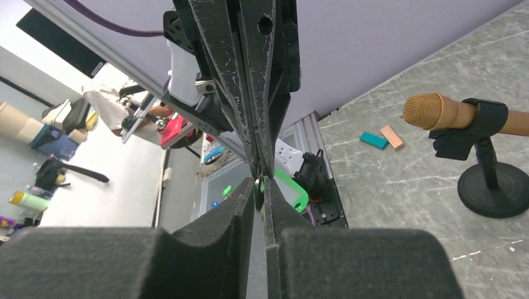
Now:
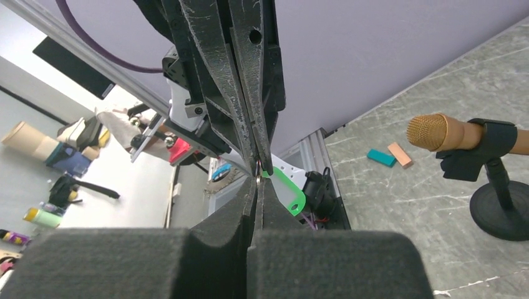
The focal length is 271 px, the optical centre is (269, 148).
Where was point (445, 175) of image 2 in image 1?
[437, 155]
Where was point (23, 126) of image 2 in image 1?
[5, 107]
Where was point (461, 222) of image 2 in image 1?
[448, 201]
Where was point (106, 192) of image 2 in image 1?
[95, 175]
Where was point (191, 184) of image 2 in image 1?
[182, 168]
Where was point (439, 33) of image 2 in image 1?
[434, 17]
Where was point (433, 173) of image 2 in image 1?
[424, 155]
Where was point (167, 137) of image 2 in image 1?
[158, 119]
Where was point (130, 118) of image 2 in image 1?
[120, 98]
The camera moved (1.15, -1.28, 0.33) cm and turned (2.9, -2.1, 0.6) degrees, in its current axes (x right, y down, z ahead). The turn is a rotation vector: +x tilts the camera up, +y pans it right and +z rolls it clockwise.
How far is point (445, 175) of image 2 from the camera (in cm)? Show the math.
Match in image 1: (437, 155)
Lens distortion: small
Corrected for the turn = (437, 155) rotated by (-2.9, 2.1, -0.6) degrees = (452, 167)
Parallax in y = 167 - 175 = -8 px, too small to triangulate
Estimated depth: about 38.8 cm
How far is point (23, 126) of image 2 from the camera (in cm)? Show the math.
Match in image 1: (5, 107)
Lens distortion: small
Corrected for the turn = (5, 107) rotated by (-2.9, 2.1, -0.6) degrees = (25, 125)
Parallax in x = 25 - 23 = 2 px, too small to triangulate
Estimated depth: about 235.4 cm
